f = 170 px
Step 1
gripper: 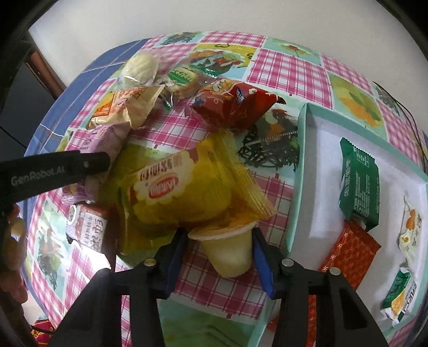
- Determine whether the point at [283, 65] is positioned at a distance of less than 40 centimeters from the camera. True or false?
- True
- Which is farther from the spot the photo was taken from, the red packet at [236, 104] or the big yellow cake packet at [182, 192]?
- The red packet
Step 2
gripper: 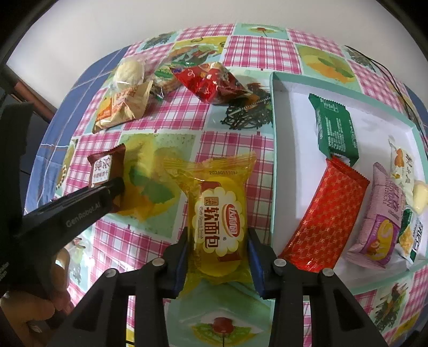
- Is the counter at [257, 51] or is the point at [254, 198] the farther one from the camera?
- The counter at [257, 51]
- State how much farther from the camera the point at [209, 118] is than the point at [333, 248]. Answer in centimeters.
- Approx. 6.6 centimeters
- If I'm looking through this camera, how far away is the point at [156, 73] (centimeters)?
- Approx. 19.4 centimeters
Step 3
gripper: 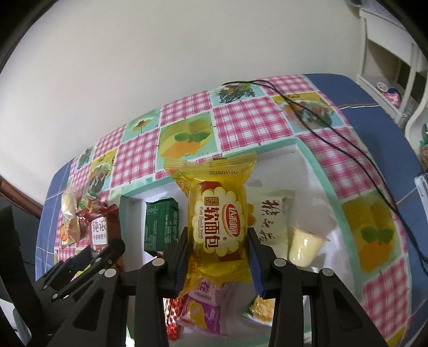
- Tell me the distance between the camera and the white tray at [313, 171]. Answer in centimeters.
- Approx. 18.8 centimeters
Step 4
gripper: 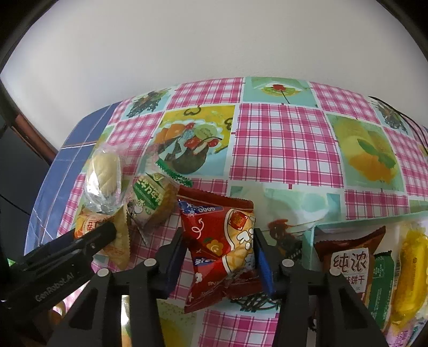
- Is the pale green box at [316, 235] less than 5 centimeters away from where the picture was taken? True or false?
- False
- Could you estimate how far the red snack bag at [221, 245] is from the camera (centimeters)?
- Approx. 9.4 centimeters
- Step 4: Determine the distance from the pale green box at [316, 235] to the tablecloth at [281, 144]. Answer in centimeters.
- Approx. 10.4 centimeters
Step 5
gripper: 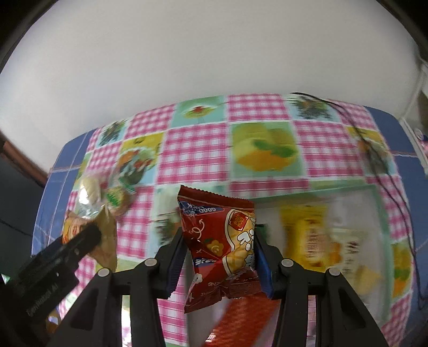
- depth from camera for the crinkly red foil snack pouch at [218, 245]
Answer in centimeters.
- Approx. 9.1 centimeters
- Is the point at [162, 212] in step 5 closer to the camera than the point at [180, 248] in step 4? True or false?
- False
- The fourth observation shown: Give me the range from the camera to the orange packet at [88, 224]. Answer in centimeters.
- Approx. 13.1 centimeters
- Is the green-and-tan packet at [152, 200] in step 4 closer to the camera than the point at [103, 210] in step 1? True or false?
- False
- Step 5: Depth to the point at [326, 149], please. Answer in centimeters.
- Approx. 23.1 centimeters
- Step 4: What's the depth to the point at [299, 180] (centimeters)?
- Approx. 14.6 centimeters
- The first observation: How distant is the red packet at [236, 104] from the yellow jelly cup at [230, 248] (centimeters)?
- Approx. 10.4 centimeters
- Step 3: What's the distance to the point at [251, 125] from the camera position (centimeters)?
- Approx. 26.4 centimeters
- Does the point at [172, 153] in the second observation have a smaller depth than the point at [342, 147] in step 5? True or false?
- True
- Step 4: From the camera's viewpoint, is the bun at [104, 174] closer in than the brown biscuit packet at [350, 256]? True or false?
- False
